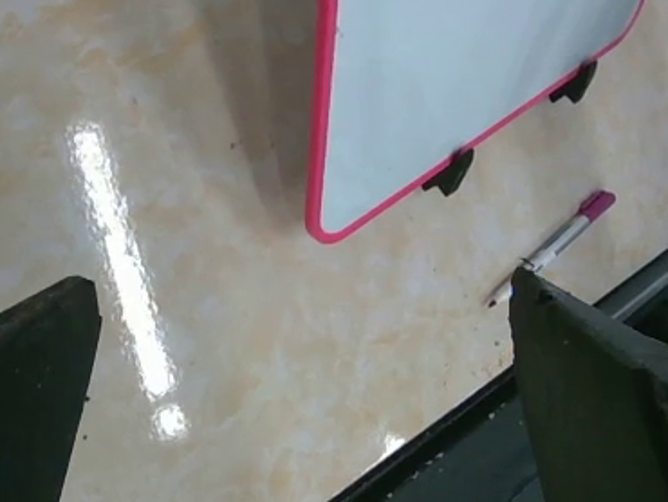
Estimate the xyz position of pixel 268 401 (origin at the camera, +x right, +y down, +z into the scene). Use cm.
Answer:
(-3.3, 7.5, 35.8)

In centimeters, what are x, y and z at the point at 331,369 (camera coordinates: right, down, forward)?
(-0.2, 6.3, 38.6)

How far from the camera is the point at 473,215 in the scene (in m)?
0.463

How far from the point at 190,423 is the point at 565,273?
325 millimetres

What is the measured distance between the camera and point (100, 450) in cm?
30.0

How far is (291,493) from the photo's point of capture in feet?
1.217

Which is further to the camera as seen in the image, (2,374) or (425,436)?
(425,436)

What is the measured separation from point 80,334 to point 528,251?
1.364ft

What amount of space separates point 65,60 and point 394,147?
0.157 m

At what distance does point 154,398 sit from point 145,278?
0.054 m

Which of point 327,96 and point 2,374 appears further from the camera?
point 327,96

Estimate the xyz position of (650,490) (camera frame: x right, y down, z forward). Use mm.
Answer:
(39, 29, 91)

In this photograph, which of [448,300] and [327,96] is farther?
[448,300]

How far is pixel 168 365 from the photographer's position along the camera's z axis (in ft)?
1.050

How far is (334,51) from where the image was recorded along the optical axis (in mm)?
268

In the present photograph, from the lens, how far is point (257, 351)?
13.89 inches

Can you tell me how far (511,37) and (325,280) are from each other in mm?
166

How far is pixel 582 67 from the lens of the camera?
1.594 ft

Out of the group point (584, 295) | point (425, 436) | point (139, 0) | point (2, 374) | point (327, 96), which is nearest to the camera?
point (2, 374)

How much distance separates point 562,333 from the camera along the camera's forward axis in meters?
0.123

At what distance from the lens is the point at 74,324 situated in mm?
130

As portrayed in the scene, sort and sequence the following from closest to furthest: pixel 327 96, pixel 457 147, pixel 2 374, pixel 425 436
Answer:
pixel 2 374
pixel 327 96
pixel 457 147
pixel 425 436

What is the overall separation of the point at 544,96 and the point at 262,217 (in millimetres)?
225
